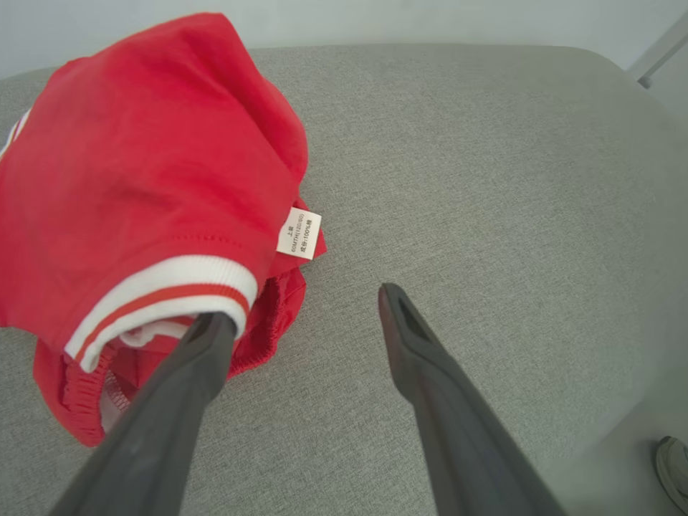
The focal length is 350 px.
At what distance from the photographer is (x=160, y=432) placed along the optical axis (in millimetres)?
61

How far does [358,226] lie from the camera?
23.3cm

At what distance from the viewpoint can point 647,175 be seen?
36.6 cm

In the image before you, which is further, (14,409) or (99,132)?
(14,409)

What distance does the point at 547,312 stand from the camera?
24.4cm

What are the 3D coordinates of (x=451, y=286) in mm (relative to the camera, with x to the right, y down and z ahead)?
(70, 19, 233)

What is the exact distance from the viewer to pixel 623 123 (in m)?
0.41

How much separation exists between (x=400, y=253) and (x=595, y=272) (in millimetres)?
165

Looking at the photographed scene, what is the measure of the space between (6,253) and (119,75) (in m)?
0.08

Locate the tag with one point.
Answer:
[299, 233]

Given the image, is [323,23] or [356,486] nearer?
[356,486]

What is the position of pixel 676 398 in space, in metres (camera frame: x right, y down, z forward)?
(0.247, 0.103, 0.252)

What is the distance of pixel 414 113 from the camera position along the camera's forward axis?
303 mm

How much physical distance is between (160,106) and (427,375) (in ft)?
0.39

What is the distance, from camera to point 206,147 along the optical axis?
119mm

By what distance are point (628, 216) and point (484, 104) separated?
164 millimetres

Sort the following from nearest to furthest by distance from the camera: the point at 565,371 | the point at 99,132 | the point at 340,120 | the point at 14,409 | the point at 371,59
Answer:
the point at 99,132
the point at 14,409
the point at 565,371
the point at 340,120
the point at 371,59

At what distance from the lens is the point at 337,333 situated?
199mm
